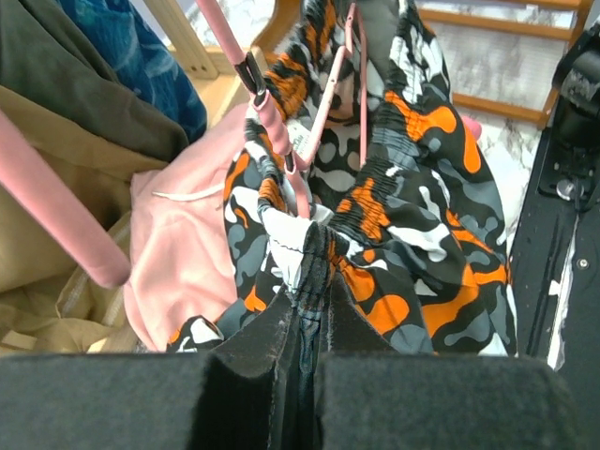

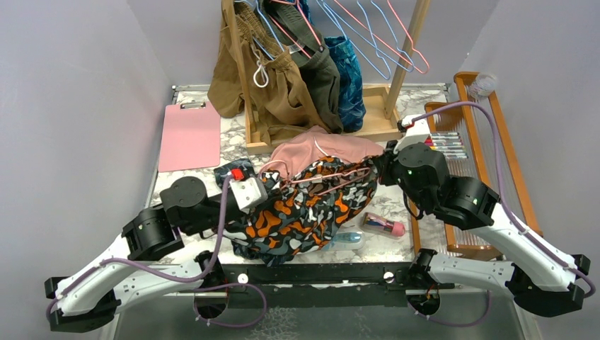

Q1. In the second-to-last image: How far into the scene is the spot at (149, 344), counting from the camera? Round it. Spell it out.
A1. forty-four centimetres

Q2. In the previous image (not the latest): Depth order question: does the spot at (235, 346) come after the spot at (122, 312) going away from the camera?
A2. no

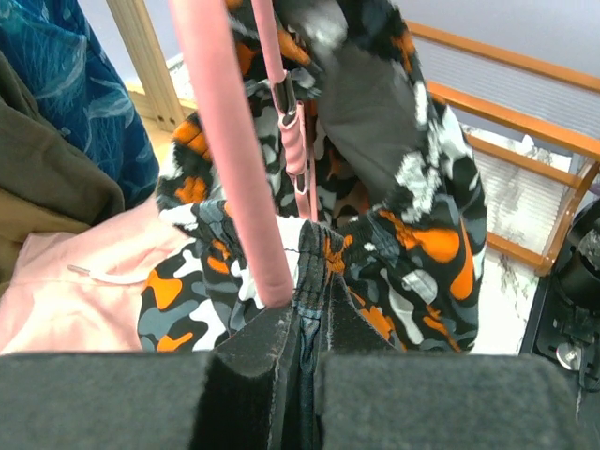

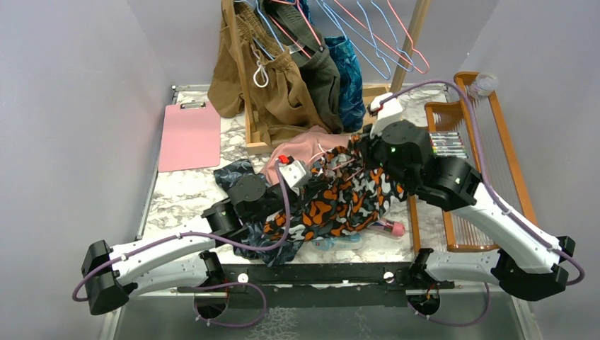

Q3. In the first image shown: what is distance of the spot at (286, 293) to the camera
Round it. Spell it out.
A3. twelve centimetres

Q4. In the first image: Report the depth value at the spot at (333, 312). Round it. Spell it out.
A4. ten centimetres

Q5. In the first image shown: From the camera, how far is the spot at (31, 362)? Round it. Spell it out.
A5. three centimetres

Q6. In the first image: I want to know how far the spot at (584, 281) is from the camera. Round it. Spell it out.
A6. forty-one centimetres

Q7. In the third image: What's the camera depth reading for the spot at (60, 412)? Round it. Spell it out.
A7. three centimetres

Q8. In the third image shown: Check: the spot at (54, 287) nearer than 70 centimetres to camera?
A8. yes

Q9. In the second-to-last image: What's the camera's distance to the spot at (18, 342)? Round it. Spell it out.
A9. thirty centimetres

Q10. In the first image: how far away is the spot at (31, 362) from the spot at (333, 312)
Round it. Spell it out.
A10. seven centimetres

